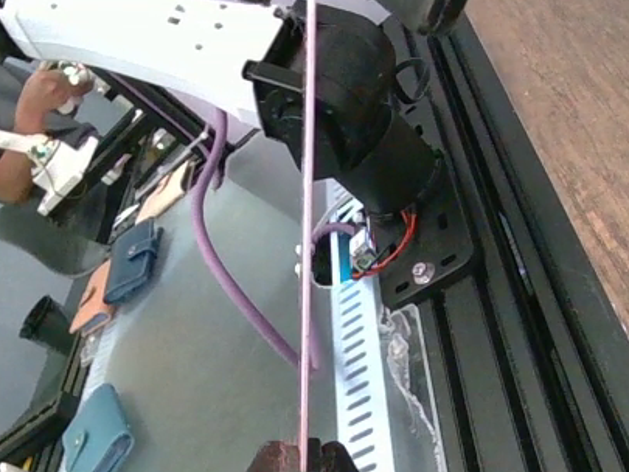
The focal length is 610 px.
closer one? the spot at (x=182, y=47) / the spot at (x=112, y=145)
A) the spot at (x=182, y=47)
B) the spot at (x=112, y=145)
A)
Say which is more distant from the camera: the spot at (x=390, y=331) or the spot at (x=457, y=399).
A) the spot at (x=457, y=399)
B) the spot at (x=390, y=331)
B)
Tell me the distance from the viewpoint to the spot at (x=199, y=388).
A) 10 inches
B) 20 inches
B)
